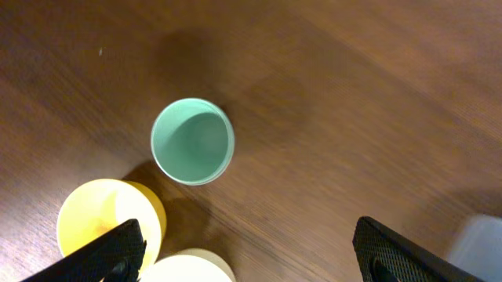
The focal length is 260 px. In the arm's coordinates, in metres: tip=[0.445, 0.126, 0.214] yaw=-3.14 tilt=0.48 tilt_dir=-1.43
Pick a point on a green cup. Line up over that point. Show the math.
Green cup: pixel (192, 130)
Spot straight below the gripper: (262, 172)
Error right in the image ≈ -0.086 m
Error up in the image ≈ 0.050 m
Image right, in the arm's axes = (cos(yaw), sin(yaw)) = (cos(-3.14), sin(-3.14)) = (-1.000, -0.002)
Image up, in the arm's axes = (-sin(yaw), cos(yaw)) = (0.002, -1.000)
Move = error right * image right + error up * image up = -0.086 * (-1.000, -0.002) + 0.050 * (0.002, -1.000) = (0.086, -0.050) m
Goal = tip + move = (0.445, 0.126) + (0.086, -0.050) = (0.531, 0.076) m
Length of the move = sqrt(0.086^2 + (-0.050)^2) = 0.099 m
Lined up before moving (within 0.02 m)? 0.099 >= 0.02, so no
